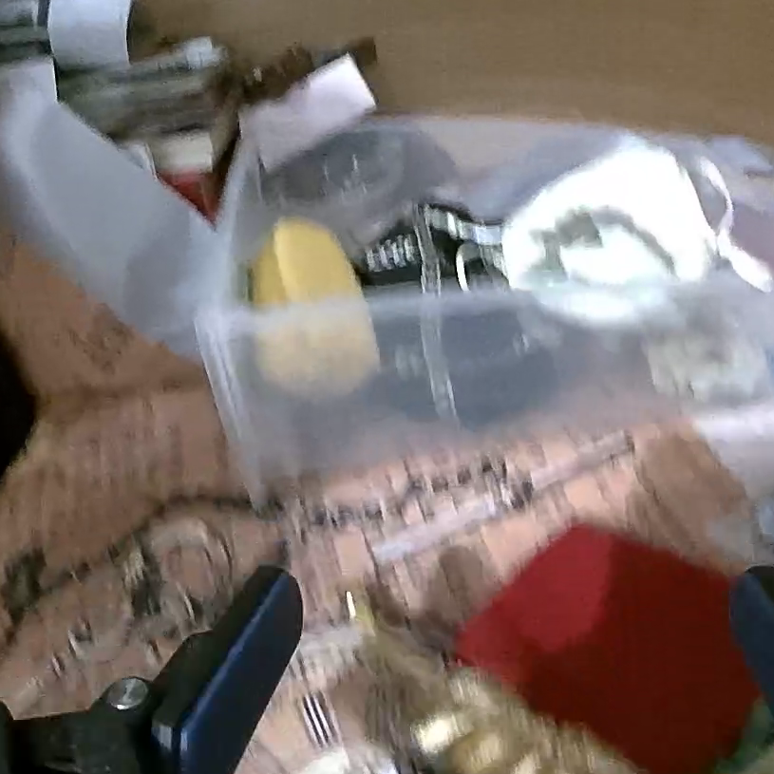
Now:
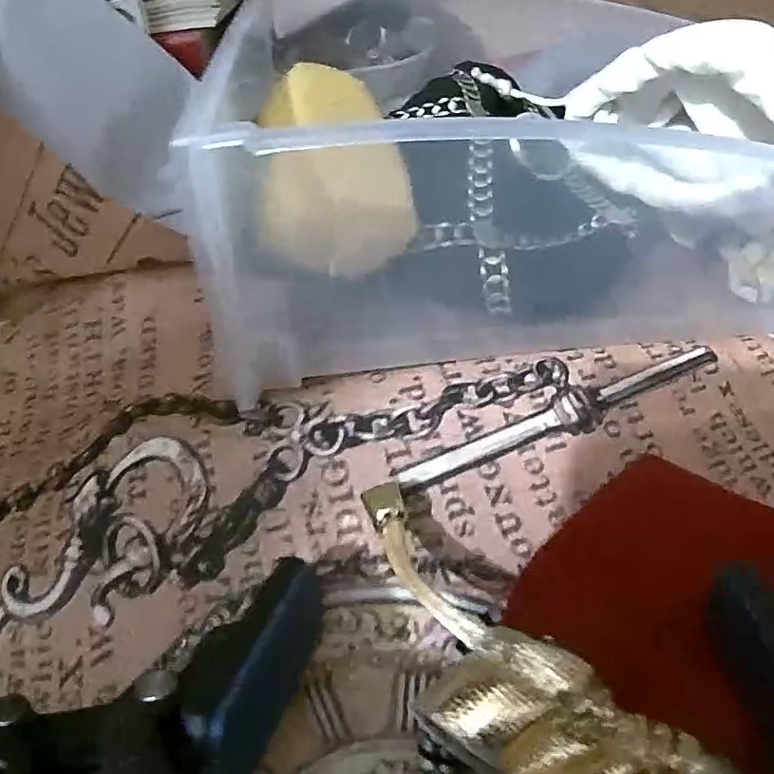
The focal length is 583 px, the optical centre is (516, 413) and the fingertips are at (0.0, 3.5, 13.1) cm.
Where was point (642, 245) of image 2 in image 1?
[570, 354]
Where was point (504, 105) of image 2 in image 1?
[453, 243]
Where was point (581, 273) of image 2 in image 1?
[519, 382]
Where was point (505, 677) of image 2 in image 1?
[445, 695]
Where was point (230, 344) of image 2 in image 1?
[240, 452]
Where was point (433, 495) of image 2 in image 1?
[399, 564]
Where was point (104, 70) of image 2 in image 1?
[123, 214]
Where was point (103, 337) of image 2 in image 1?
[137, 441]
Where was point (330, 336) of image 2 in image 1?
[320, 442]
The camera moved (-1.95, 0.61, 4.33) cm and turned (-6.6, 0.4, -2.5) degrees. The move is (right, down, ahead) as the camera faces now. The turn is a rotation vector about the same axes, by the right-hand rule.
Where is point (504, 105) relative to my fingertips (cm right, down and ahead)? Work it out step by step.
Match in image 1: (453, 243)
Lens distortion: too large to triangulate
Depth ≈ 17.4 cm
Right of the camera ≈ -0.4 cm
Down from the camera ≈ -10.2 cm
From the fingertips = (right, down, depth) − fingertips = (-0.4, -10.2, 17.4) − (0.0, 3.5, 13.1) = (-0.4, -13.7, 4.3) cm
Is that point where the fingertips would close? no
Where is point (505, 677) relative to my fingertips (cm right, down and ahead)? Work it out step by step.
Match in image 1: (445, 695)
Lens distortion: too large to triangulate
Depth ≈ 8.7 cm
Right of the camera ≈ -0.2 cm
Down from the camera ≈ 4.3 cm
From the fingertips = (right, down, depth) − fingertips = (-0.2, 4.3, 8.7) − (0.0, 3.5, 13.1) = (-0.2, 0.8, -4.4) cm
Is that point where the fingertips would close? maybe
